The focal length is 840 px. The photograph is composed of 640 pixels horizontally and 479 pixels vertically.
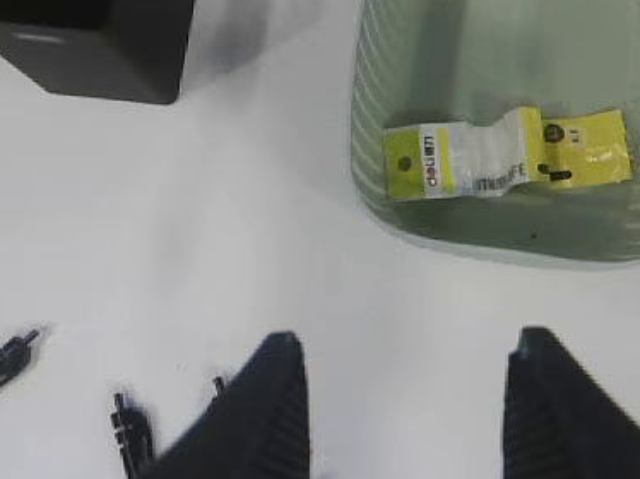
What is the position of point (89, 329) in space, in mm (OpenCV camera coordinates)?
(-118, 46, 457)

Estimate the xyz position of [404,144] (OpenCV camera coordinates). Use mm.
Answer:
(43, -48, 425)

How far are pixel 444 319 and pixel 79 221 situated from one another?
0.201 meters

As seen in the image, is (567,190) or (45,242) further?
(45,242)

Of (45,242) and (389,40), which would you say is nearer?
(389,40)

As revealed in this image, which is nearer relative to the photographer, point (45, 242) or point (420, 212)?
point (420, 212)

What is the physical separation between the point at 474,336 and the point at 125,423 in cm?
17.7

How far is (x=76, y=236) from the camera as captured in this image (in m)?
0.467

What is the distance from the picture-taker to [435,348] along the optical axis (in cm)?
42.7

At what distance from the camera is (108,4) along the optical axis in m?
0.375

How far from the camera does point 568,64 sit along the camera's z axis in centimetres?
43.9

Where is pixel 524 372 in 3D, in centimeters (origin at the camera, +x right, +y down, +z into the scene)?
(2.6, 1.7, 10.4)

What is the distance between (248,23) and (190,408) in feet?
0.688

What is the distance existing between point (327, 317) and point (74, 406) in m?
0.135

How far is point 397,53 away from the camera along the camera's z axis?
17.17 inches

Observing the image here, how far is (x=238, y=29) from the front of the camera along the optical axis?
473 millimetres

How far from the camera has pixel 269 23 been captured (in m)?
0.471

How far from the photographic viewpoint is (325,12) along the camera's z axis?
0.466 m

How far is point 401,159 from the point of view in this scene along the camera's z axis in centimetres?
42.5

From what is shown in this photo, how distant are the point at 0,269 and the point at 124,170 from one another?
0.267 ft

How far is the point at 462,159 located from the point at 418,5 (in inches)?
3.71
